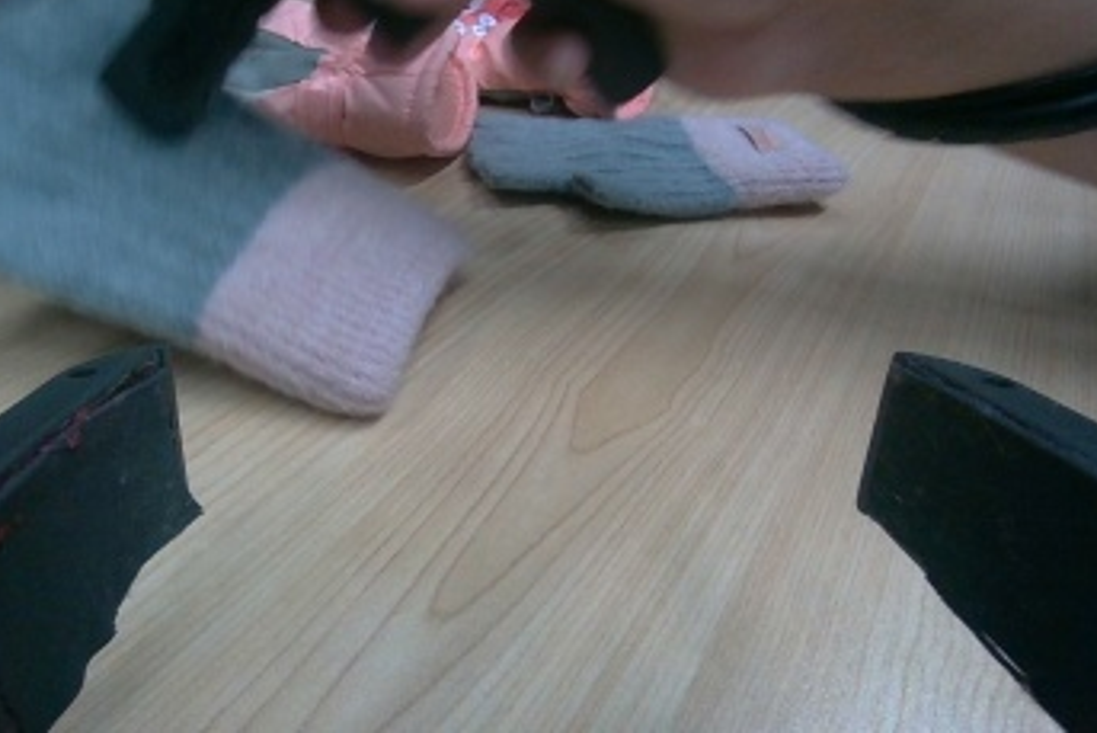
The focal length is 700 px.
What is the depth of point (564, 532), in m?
0.158
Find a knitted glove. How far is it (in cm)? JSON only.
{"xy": [654, 164], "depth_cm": 29.8}
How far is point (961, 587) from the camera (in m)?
0.074
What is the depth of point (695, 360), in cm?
21.1
